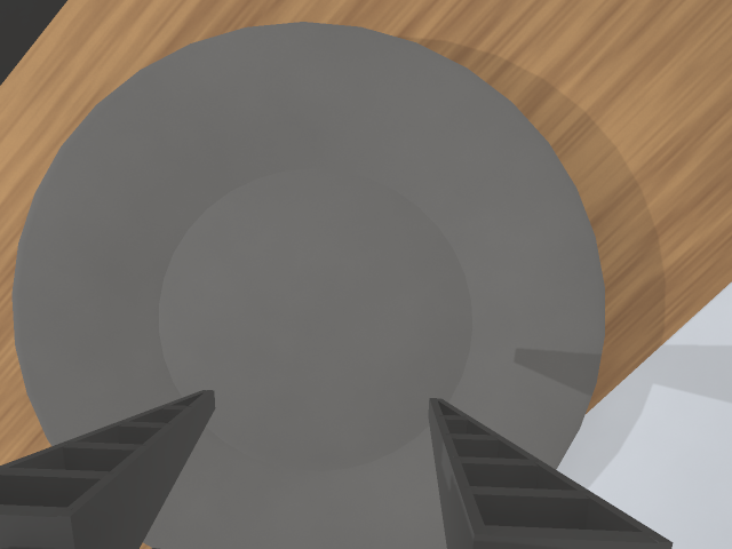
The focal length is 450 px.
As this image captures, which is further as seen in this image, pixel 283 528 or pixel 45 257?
pixel 283 528

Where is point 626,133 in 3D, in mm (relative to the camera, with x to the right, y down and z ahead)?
(119, -65, 205)

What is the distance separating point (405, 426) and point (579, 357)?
0.290 ft

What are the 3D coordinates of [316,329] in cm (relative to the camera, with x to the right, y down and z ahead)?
(-2.4, 2.7, 21.4)

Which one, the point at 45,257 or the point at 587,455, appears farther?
the point at 587,455

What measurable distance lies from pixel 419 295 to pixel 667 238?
0.122 metres

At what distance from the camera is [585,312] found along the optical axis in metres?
0.200

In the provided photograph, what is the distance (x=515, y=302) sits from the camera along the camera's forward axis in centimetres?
20.8

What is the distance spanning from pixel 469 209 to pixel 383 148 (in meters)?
0.047

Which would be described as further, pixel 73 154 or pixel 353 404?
pixel 353 404

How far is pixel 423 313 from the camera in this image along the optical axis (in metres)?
0.214

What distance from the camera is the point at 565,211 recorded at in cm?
19.1

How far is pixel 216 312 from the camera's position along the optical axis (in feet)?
0.695

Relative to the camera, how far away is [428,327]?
0.215 meters

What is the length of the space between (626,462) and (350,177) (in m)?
0.205

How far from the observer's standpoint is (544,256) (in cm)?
19.9

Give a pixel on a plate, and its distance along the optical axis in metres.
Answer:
(309, 281), 0.210 metres

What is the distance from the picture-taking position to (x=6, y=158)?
20.2 centimetres
